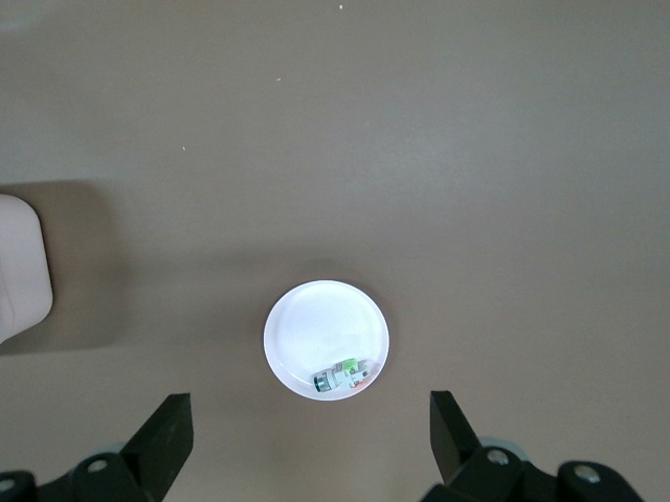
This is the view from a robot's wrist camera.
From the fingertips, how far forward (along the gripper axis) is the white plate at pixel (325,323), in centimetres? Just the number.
42.7
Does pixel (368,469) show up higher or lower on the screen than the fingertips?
lower
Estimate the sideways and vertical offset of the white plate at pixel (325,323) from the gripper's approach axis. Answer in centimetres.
left 0.4; down 9.6
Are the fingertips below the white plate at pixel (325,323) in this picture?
yes
